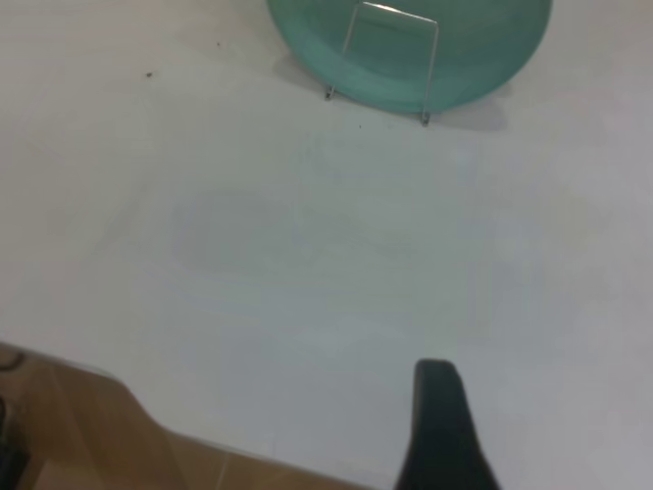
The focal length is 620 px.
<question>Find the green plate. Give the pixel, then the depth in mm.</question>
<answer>column 408, row 41, 506 mm</answer>
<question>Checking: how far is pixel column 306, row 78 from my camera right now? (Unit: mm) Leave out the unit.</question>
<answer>522</answer>
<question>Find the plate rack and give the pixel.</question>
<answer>column 432, row 72</answer>
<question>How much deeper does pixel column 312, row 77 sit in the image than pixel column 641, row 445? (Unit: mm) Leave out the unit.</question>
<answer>108</answer>
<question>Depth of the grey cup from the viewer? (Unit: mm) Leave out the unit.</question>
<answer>Grey cup not visible</answer>
